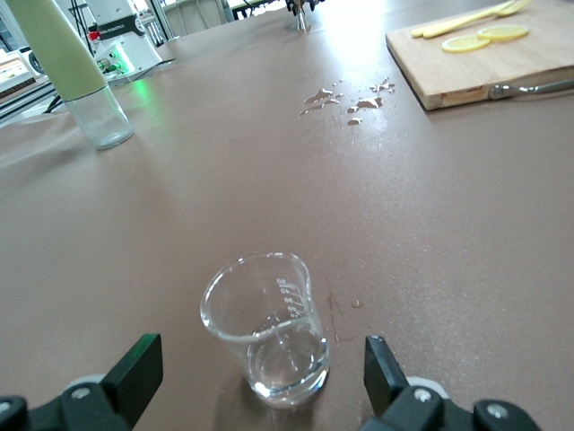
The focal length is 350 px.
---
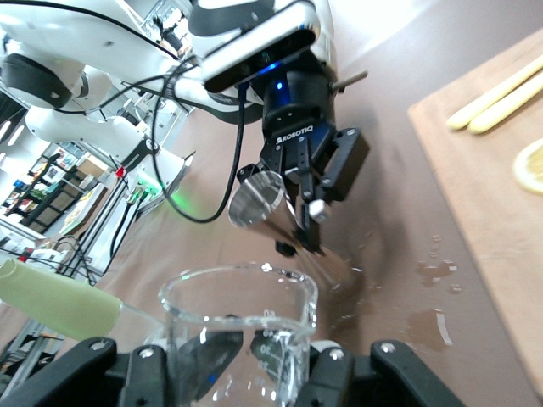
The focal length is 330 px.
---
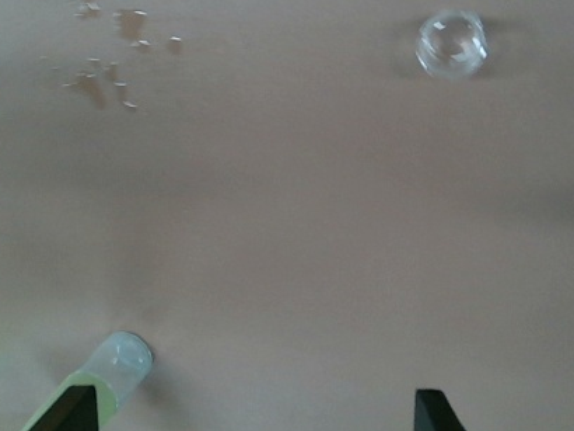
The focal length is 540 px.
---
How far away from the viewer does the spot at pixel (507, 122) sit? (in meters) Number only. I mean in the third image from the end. 0.314
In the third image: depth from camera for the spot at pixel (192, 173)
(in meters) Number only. 0.592
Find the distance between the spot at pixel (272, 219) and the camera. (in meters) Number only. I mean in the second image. 0.247
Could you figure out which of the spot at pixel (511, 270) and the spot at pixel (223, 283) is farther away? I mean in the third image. spot at pixel (223, 283)
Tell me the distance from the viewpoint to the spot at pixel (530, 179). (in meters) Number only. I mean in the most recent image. 0.479
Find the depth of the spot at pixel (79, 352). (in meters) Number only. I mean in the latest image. 0.779
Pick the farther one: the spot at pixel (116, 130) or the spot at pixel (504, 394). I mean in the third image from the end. spot at pixel (116, 130)
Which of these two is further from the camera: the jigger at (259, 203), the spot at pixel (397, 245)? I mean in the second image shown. spot at pixel (397, 245)
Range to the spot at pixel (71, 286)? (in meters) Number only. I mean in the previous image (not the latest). 0.440
